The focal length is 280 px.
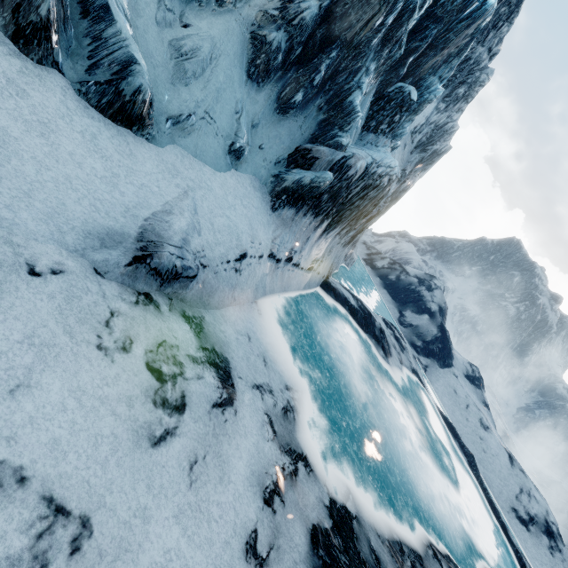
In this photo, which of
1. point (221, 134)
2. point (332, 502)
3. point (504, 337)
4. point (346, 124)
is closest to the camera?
point (332, 502)

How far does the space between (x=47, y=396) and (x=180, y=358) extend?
1.86 m

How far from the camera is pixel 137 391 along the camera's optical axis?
3.87 metres

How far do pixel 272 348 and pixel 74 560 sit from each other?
230 inches

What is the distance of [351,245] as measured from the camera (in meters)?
22.9

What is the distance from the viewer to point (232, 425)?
501 cm

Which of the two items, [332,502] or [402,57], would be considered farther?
[402,57]

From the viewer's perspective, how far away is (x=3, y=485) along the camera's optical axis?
2492 millimetres

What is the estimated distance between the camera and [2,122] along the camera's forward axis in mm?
3834

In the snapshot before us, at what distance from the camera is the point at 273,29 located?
722cm

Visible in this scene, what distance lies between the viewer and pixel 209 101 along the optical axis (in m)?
6.90

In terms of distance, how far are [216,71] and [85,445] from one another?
7876 millimetres

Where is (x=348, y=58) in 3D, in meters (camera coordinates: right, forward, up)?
(1.91, 8.42, 6.70)

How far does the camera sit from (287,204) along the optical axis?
31.6ft

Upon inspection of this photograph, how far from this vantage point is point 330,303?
15.5 m

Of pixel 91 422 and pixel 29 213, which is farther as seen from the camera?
pixel 29 213

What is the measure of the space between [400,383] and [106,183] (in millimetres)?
18967

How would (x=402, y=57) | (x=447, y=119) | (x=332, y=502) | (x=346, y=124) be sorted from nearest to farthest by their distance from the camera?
(x=332, y=502)
(x=346, y=124)
(x=402, y=57)
(x=447, y=119)

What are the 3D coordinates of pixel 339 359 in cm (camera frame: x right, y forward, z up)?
(248, 1268, -339)

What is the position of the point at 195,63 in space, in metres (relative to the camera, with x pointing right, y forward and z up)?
(-2.00, 6.44, 5.00)

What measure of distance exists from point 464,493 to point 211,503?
20345 mm

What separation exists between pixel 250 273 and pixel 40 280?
5.09m
